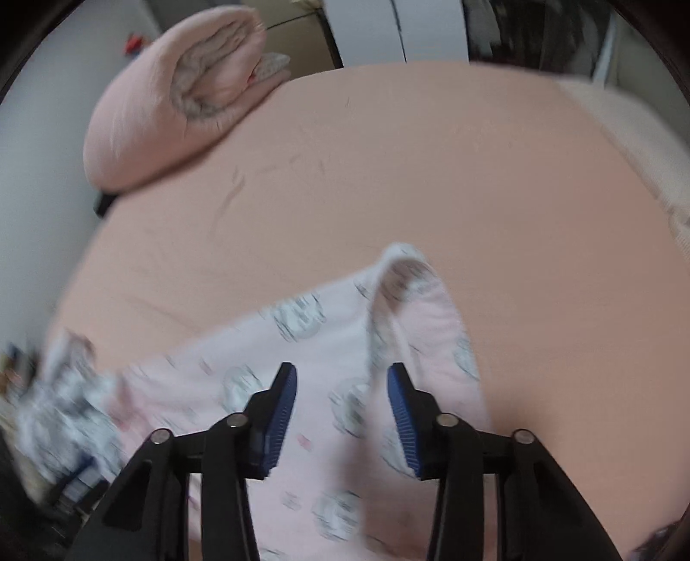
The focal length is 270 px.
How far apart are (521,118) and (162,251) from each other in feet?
2.325

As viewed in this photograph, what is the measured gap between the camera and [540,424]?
0.145 metres

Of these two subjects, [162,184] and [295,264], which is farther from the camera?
[162,184]

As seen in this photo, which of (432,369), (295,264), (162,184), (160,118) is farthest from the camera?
(162,184)

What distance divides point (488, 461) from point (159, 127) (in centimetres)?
75.9

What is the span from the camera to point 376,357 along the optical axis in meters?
0.185

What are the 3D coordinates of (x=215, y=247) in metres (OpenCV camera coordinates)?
(-0.174, -0.071, 0.328)

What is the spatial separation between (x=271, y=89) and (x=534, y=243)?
3.231ft

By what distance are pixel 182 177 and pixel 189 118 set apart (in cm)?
16.8

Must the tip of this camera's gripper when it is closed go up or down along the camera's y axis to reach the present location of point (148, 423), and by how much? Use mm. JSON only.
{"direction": "down", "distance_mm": 96}

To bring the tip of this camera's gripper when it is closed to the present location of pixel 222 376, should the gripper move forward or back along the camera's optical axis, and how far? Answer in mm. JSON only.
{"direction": "forward", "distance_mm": 89}

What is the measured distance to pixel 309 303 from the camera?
223mm

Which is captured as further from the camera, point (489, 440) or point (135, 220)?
point (135, 220)

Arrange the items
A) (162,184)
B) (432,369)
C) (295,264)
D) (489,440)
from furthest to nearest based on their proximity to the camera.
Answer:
(162,184) > (295,264) > (432,369) > (489,440)

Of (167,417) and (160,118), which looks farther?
(160,118)

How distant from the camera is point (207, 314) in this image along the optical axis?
270 mm

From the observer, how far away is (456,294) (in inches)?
8.48

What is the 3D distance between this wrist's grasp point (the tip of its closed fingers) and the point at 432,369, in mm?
84

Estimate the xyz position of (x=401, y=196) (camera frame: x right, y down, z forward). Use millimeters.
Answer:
(68, -120, 287)

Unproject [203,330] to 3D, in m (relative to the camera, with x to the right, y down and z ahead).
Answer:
(-0.150, 0.033, 0.257)

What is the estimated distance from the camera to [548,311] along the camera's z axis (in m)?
0.183

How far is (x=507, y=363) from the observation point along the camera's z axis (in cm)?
17.7

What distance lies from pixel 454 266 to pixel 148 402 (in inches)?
13.73

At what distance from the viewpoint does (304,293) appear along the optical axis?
249 mm

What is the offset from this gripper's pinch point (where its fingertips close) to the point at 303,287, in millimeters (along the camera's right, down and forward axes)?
(-39, -48, 125)

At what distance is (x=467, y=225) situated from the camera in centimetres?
24.6

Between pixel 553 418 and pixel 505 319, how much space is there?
96mm
